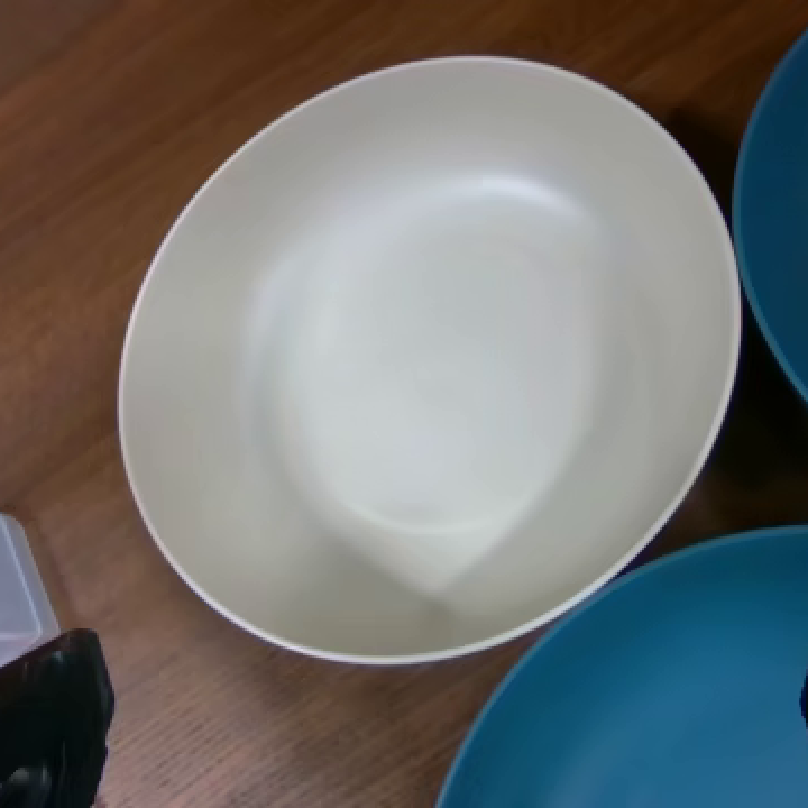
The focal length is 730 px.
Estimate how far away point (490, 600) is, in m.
0.22
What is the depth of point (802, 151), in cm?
23.5
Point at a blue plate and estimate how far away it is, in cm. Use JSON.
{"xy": [645, 714], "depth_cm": 20.6}
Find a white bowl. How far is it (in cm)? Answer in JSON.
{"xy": [434, 328], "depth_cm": 27.7}
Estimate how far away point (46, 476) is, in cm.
30.5
